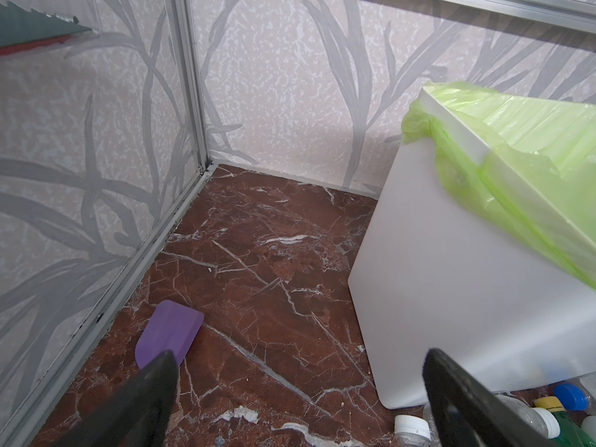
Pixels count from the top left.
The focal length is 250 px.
Current distance from fingertips to the white cap at (408, 424)?
[1] 2000 millimetres
[2] 1062 millimetres
[3] 564 millimetres
[4] 300 millimetres
=> [4] 300 millimetres
What's the spacing between the jaw tips and the purple spatula?
[1] 327 millimetres
[2] 182 millimetres
[3] 586 millimetres
=> [1] 327 millimetres
